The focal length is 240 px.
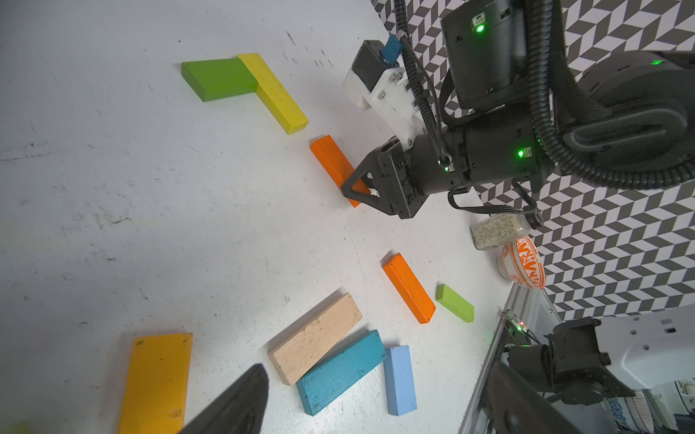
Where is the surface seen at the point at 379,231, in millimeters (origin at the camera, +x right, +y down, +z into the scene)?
(19, 3, 331)

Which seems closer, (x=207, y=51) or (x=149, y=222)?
(x=149, y=222)

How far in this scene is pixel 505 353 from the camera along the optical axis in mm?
400

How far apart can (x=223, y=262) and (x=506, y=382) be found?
0.21 metres

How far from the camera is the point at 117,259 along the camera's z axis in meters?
0.16

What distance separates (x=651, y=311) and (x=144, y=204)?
0.87 m

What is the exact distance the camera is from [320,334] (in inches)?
8.77

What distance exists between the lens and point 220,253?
0.20 m

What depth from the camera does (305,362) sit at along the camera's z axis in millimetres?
207

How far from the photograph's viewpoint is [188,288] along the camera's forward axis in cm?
18.3

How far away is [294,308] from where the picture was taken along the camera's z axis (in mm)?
229

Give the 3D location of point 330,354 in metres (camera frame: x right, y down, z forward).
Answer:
(-0.034, 0.113, 0.234)

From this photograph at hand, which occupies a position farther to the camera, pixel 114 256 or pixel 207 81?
pixel 207 81

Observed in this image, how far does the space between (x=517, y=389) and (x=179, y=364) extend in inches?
7.44

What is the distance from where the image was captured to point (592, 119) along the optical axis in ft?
0.47

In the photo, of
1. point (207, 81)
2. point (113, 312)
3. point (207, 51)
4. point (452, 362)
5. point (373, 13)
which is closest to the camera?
point (113, 312)

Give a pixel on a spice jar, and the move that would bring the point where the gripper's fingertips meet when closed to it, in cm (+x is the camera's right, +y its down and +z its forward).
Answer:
[496,231], offset (23.9, -4.8, 35.1)

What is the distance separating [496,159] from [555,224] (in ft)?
1.63
